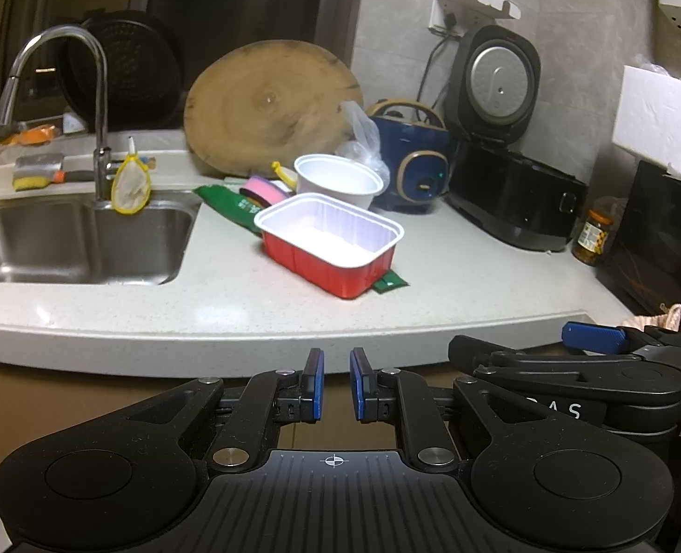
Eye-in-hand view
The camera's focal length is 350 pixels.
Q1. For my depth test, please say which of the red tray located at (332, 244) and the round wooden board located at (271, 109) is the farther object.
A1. the round wooden board

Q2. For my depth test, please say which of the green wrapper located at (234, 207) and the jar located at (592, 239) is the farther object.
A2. the jar

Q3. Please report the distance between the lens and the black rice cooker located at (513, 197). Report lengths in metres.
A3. about 0.612 m

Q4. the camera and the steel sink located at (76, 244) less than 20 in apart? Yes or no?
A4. no

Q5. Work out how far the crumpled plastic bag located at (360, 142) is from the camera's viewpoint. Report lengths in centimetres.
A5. about 60.0 cm

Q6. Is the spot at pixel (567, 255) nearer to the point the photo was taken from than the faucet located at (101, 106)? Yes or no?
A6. no

